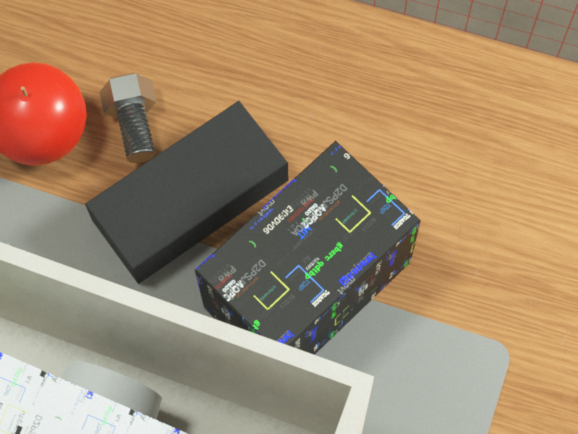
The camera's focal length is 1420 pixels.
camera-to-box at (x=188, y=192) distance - 36 in.
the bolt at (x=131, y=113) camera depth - 37 in.
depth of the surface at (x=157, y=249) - 35 in.
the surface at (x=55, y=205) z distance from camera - 37 in.
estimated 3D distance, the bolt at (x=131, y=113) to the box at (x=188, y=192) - 3 in.
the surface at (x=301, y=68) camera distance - 38 in.
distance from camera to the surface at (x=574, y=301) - 36 in.
